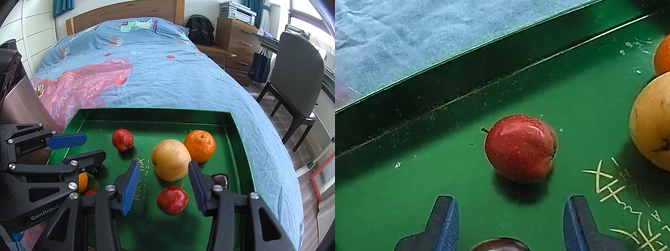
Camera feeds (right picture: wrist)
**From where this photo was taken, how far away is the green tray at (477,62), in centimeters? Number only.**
19.9

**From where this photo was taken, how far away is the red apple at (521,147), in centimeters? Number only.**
15.9

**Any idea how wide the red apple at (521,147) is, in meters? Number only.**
0.033

